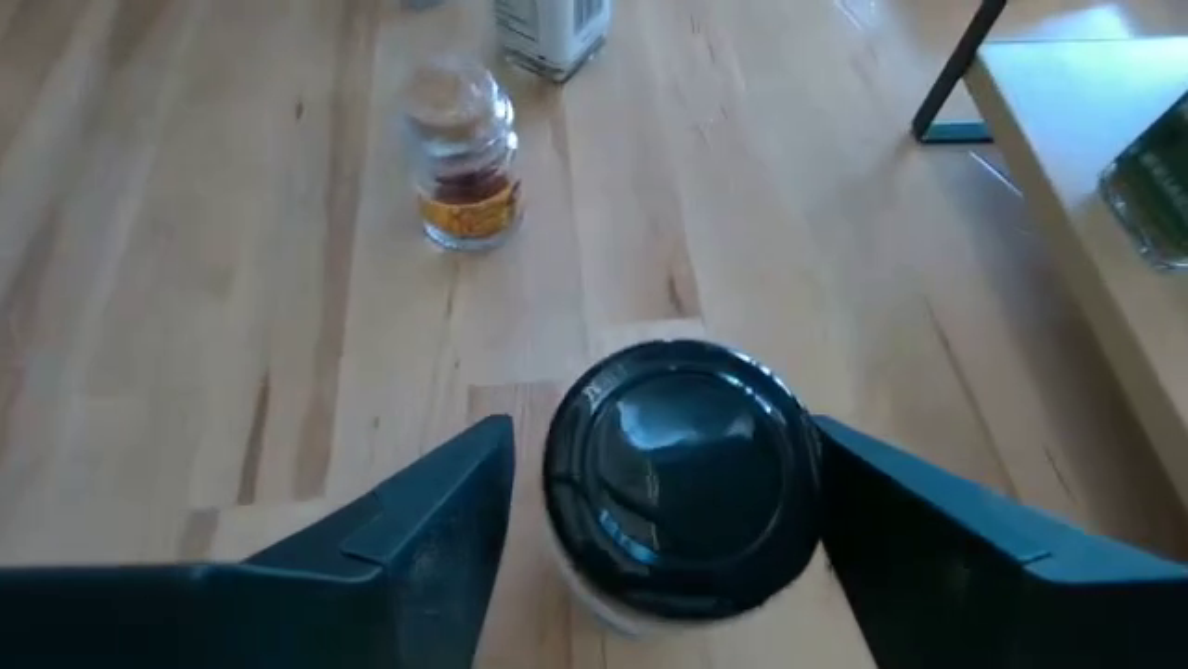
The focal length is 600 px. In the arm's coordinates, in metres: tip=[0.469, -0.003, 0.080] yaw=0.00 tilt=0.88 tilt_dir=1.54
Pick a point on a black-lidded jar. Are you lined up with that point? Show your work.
Black-lidded jar: pixel (682, 446)
Spot straight below the gripper: (665, 443)
Offset right in the picture ≈ 0.000 m
Offset up in the picture ≈ -0.008 m
Picture right, in the arm's axes = (cos(yaw), sin(yaw)) = (cos(0.00), sin(0.00)) = (1.000, 0.000)
Picture up, in the arm's axes = (-sin(yaw), cos(yaw)) = (0.000, 1.000)
Move = offset right × picture right + offset up × picture up = 0.000 × (1.000, 0.000) + (-0.008) × (0.000, 1.000) = (0.000, -0.008) m
Goal = tip + move = (0.469, -0.003) + (0.000, -0.008) = (0.469, -0.011) m
Length of the move = √(0.000² + (-0.008)²) = 0.008 m
Lined up (within 0.02 m)? 0.008 < 0.02, so yes
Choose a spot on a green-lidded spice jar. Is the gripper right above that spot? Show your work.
Green-lidded spice jar: pixel (1144, 177)
Spot straight below the gripper: (665, 443)
Offset right in the picture ≈ 0.158 m
Offset up in the picture ≈ 0.099 m
Picture right, in the arm's axes = (cos(yaw), sin(yaw)) = (cos(0.00), sin(0.00)) = (1.000, 0.000)
Picture up, in the arm's axes = (-sin(yaw), cos(yaw)) = (0.000, 1.000)
Move = offset right × picture right + offset up × picture up = 0.158 × (1.000, 0.000) + 0.099 × (0.000, 1.000) = (0.158, 0.099) m
Goal = tip + move = (0.469, -0.003) + (0.158, 0.099) = (0.627, 0.096) m
Length of the move = √(0.158² + 0.099²) = 0.186 m
Lined up (within 0.02 m)? 0.186 ≥ 0.02, so no
